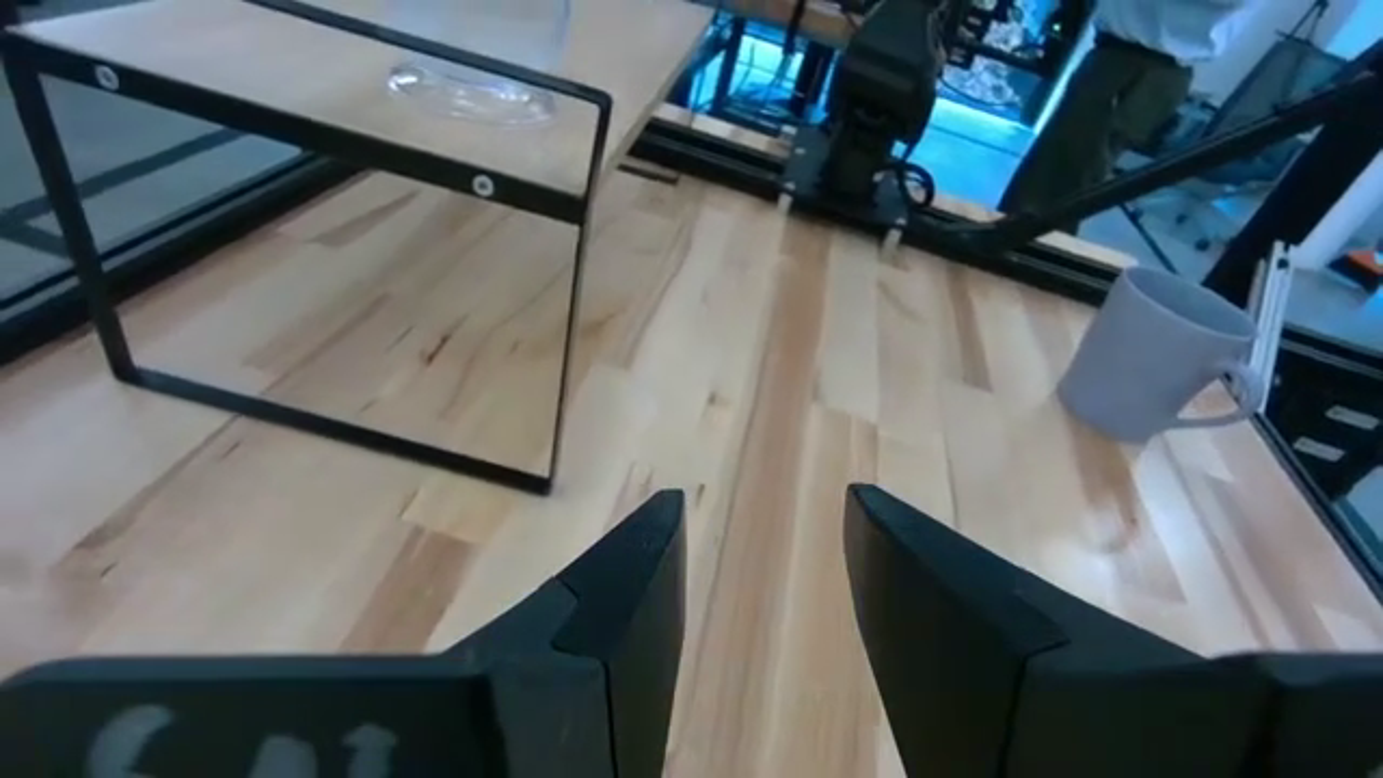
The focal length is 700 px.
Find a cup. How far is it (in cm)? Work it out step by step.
Pixel: (1170, 336)
Endpoints: (1134, 442), (1212, 292)
Span in pixels = sqrt((1212 - 1134)^2 + (442 - 292)^2) = 169 px
Real span ≈ 11.5 cm
Depth = focal length * real span / span in pixels = 700 * 11.5 / 169 = 47.6 cm
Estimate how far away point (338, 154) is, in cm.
23.9
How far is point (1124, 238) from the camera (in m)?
3.533
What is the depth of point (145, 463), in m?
0.290
